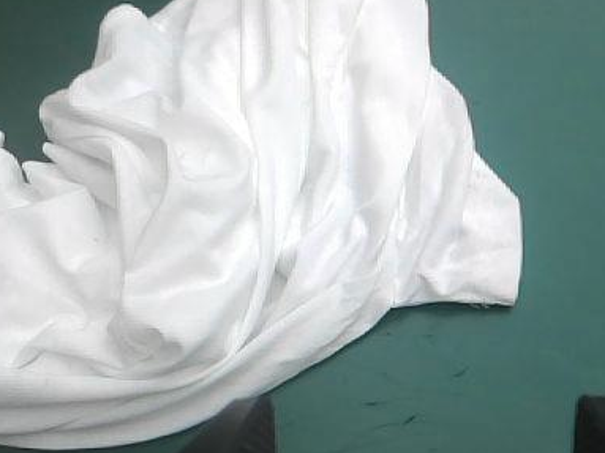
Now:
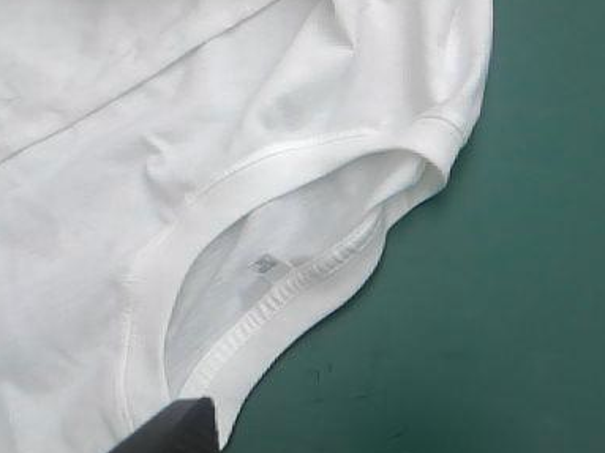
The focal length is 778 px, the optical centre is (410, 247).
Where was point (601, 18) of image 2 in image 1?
out of view
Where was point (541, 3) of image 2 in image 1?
out of view
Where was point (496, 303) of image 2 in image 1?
[558, 268]
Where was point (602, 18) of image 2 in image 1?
out of view
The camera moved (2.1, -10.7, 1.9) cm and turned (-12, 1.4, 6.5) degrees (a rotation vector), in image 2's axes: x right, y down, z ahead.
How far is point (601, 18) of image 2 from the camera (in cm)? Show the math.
Same point in image 1: out of view, so can't triangulate
Depth ≈ 40.5 cm
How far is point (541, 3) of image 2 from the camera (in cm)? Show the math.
Same point in image 1: out of view, so can't triangulate
Depth ≈ 40.6 cm
